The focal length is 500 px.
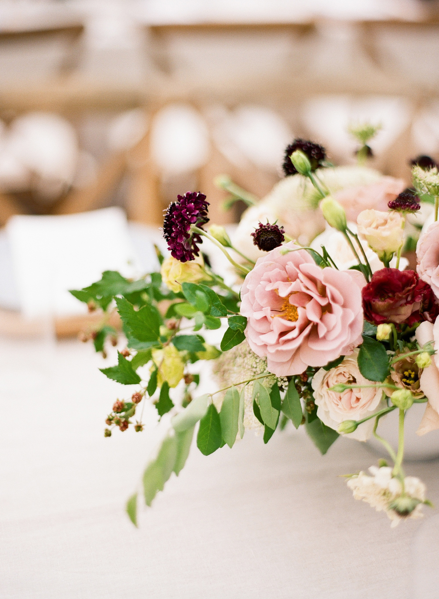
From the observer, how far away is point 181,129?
129 inches

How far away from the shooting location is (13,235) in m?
1.07

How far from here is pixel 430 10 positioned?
9.80 feet

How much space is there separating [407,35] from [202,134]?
1285 millimetres

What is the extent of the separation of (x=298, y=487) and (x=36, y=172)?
2.90m

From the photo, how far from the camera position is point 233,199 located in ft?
2.25

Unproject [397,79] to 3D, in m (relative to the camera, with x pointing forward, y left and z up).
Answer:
(2.19, -0.78, 0.96)

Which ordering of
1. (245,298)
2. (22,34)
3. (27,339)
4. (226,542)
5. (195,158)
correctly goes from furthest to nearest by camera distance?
(195,158) → (22,34) → (27,339) → (226,542) → (245,298)

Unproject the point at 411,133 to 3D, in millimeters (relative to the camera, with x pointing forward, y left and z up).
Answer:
(1583, -606, 525)

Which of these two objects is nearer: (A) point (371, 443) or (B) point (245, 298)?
(B) point (245, 298)

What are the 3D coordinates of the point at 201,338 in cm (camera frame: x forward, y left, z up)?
(54, 2, -4)

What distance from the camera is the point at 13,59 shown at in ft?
8.96

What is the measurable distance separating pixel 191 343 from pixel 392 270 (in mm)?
221

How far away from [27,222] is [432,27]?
2.77 metres

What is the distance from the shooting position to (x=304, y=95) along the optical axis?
80.7 inches

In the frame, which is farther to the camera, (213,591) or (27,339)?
(27,339)

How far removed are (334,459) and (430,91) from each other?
1863 mm

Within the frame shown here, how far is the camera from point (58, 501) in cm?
59

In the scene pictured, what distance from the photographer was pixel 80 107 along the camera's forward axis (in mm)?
2059

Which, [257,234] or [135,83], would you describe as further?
[135,83]

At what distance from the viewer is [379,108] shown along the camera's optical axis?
10.0 ft

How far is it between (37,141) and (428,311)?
125 inches

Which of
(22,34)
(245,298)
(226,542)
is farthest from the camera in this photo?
(22,34)
